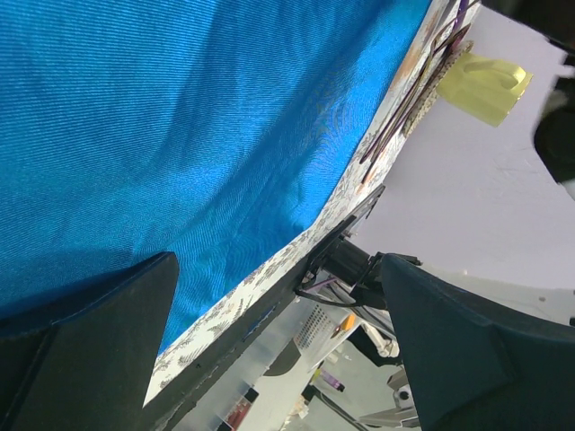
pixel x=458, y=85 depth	52.3 cm.
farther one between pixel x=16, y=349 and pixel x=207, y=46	Pixel x=207, y=46.
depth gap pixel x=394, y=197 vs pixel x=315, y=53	63.4 cm.
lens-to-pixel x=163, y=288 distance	13.6 cm.
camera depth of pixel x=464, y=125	67.0 cm.
